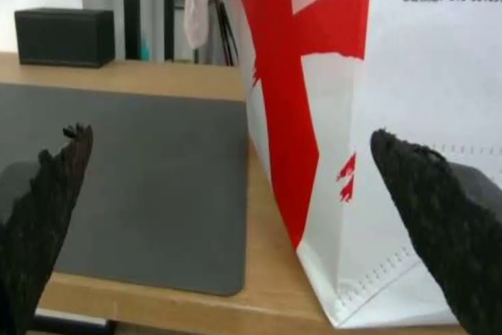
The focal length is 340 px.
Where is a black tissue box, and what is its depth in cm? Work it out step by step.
Position in the image: (55, 37)
Edge pixels: (16, 35), (114, 39)
Apparent size = √((114 - 16)² + (39 - 35)²) = 98 px
Actual size ≈ 22.9 cm
Distance = focal length × actual size / apparent size = 340 × 22.9 / 98 = 79.4 cm
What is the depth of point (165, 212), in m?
0.34
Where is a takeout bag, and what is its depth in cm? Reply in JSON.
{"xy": [380, 5], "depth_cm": 18.7}
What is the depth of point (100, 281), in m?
0.27
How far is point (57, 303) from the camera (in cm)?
28.2
